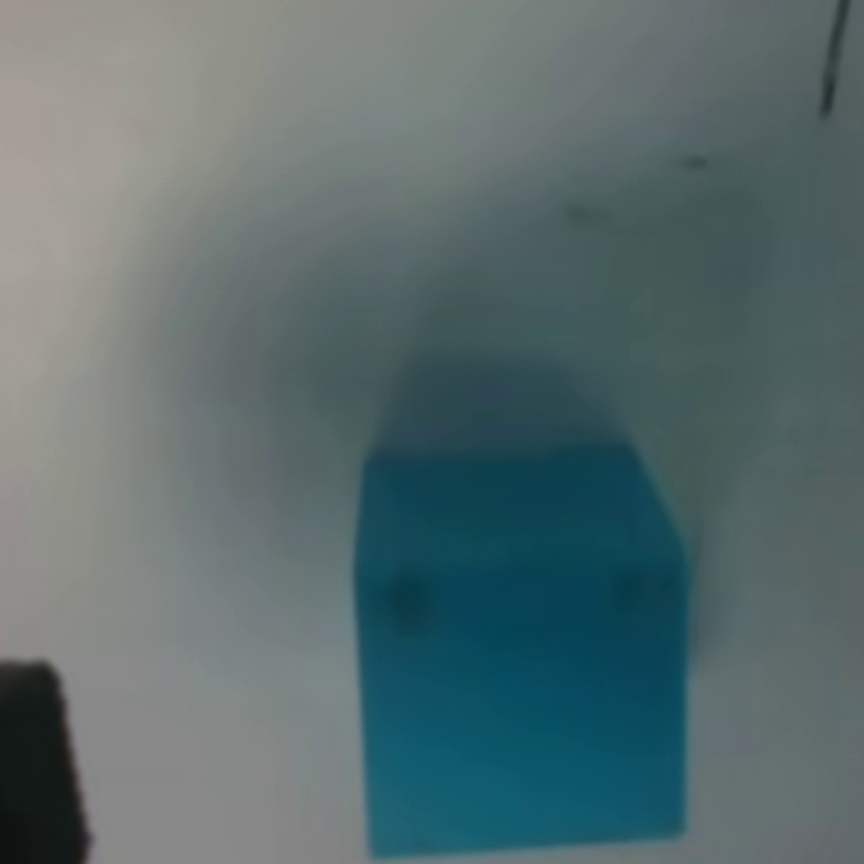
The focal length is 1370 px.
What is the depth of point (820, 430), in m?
0.196
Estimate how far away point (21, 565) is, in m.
0.186
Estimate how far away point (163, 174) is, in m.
0.177
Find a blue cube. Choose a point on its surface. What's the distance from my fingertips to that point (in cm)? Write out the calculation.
Where the fingertips would meet: pixel (582, 710), depth ≈ 12.0 cm
Blue cube: pixel (520, 579), depth ≈ 15.7 cm
Ahead = object depth - fingertip depth = 15.7 - 12.0 = 3.7 cm
Right of the fingertips ≈ -0.6 cm
Down from the fingertips ≈ -0.6 cm
Total distance = √(ahead² + right² + down²) = √(3.7² + (-0.6)² + (-0.6)²) = 3.8 cm
